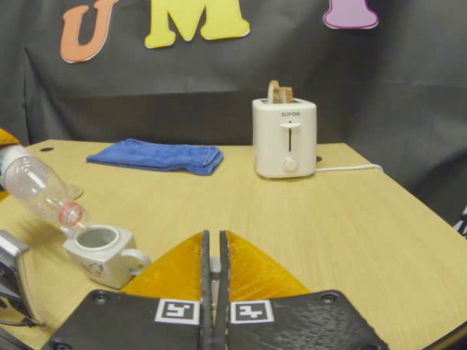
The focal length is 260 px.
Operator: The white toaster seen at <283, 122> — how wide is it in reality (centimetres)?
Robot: ~12.8 centimetres
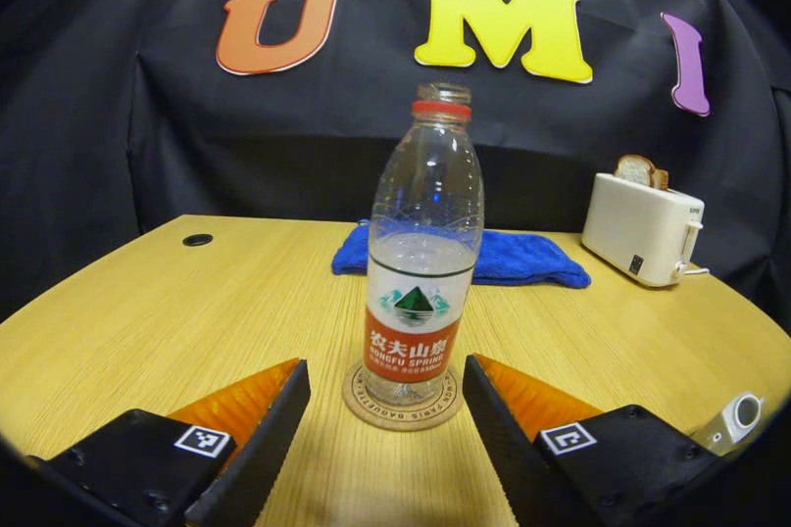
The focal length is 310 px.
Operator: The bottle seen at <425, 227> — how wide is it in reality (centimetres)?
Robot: ~5.3 centimetres
